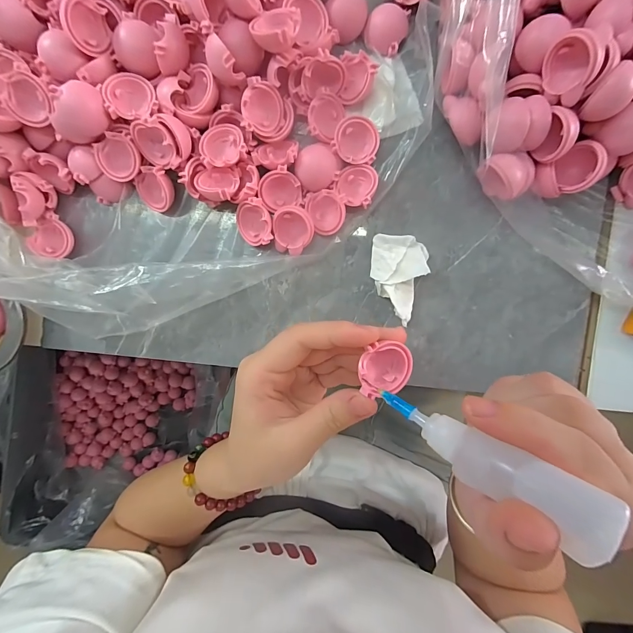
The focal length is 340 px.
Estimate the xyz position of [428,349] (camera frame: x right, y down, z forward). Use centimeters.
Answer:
(8.3, 2.4, 24.9)

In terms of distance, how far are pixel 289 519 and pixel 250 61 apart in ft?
1.18

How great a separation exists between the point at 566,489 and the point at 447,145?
0.703 ft

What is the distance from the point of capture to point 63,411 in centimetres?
74.2

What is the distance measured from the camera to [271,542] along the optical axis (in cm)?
26.5

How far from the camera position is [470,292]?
0.803 feet

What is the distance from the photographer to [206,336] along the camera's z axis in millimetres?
256

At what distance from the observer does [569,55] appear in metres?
0.18

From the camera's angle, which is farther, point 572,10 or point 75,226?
point 75,226

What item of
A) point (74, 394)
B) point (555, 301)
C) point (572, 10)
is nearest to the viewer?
point (572, 10)

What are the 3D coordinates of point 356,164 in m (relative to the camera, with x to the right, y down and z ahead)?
(0.027, -0.103, 0.229)

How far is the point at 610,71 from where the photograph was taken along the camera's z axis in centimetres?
17.7

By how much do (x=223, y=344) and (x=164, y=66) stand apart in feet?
0.60

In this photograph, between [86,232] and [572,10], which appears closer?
[572,10]

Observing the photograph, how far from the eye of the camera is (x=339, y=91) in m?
0.23

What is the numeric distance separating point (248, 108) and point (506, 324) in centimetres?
23.0

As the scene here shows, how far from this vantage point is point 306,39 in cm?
21.7

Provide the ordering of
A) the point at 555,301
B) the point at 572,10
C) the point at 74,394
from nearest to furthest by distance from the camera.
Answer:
the point at 572,10 → the point at 555,301 → the point at 74,394

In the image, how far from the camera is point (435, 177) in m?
0.24

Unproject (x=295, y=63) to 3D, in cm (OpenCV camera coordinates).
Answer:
(-1.3, -15.7, 21.0)

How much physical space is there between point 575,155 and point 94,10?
309 mm

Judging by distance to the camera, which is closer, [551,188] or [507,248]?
[551,188]

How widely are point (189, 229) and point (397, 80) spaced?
0.584 ft
